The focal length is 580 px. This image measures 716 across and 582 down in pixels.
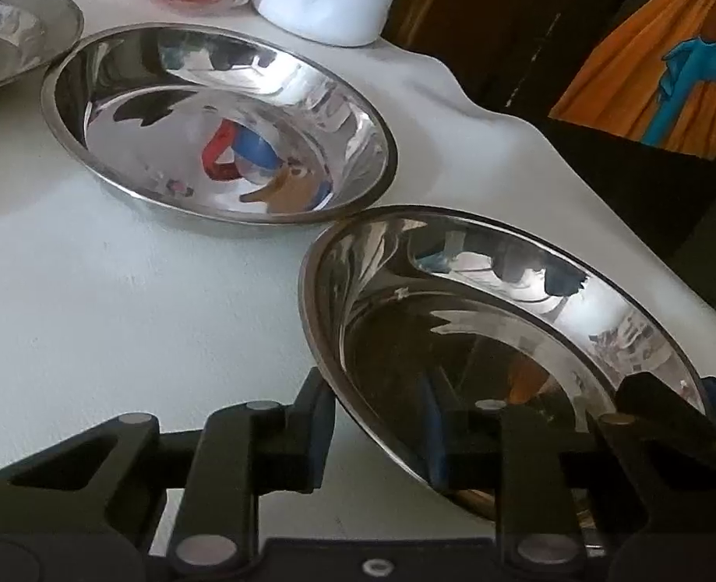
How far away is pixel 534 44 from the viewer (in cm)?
64.3

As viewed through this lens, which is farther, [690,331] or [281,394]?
[690,331]

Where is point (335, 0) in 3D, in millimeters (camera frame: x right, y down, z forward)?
(-17, -206, 380)

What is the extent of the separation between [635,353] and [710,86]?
0.921 m

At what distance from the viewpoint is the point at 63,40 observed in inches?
9.51

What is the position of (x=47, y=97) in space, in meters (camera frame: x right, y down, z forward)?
(-0.124, -0.074, 0.199)

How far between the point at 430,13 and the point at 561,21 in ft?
0.841

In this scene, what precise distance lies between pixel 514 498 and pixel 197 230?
0.589ft

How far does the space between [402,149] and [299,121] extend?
0.072m

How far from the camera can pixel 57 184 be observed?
0.694 feet

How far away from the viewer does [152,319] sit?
188 mm

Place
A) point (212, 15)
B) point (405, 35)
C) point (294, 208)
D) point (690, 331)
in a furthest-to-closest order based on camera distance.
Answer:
point (405, 35) → point (212, 15) → point (690, 331) → point (294, 208)

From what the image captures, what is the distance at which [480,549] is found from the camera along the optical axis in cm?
6.3

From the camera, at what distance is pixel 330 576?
0.059 metres

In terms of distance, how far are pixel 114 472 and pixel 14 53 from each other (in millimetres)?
274

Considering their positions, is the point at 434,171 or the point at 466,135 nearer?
the point at 434,171

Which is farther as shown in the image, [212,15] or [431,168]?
[212,15]

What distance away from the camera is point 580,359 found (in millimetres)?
199

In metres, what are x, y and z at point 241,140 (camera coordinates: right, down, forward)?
(-0.055, -0.070, 0.265)

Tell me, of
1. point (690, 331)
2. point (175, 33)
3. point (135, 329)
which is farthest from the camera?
point (690, 331)

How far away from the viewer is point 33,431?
5.66 inches

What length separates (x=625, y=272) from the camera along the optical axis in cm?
33.8

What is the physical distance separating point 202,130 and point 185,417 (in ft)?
0.471
